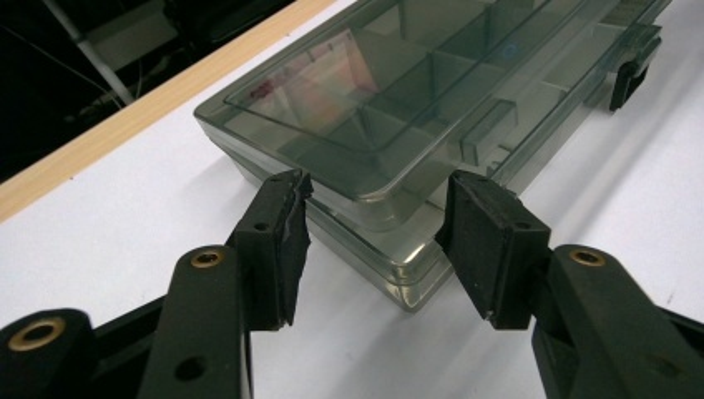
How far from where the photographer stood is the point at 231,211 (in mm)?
193

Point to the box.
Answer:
[432, 92]

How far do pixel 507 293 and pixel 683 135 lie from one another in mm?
157

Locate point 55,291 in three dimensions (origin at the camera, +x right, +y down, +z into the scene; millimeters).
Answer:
(-152, 47, 184)

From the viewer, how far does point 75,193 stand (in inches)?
9.19

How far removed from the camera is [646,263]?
0.131 meters

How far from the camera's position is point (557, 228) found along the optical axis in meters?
0.147

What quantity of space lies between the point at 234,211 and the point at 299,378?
0.095 m

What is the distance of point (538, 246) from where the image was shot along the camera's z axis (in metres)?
0.070

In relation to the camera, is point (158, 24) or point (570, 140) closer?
point (570, 140)

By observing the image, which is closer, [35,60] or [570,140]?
[570,140]

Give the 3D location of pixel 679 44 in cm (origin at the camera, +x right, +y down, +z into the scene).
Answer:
(18.3, -8.7, 20.0)

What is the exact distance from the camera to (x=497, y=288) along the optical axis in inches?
2.90

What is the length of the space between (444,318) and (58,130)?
166.4 centimetres

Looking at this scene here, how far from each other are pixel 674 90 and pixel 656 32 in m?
0.039

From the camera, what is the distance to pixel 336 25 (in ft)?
0.680

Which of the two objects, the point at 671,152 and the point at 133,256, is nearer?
the point at 671,152

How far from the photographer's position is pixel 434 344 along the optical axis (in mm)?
129
